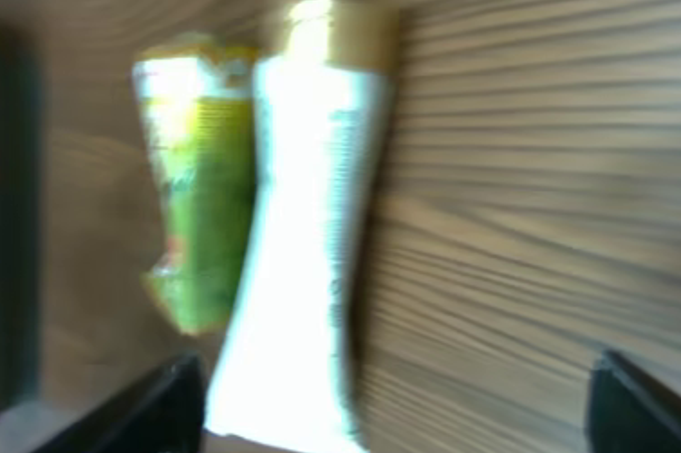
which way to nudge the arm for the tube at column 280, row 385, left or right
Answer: Left
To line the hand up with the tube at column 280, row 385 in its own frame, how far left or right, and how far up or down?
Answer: 50 mm left, then 120 mm down
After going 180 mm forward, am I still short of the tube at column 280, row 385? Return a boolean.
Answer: False
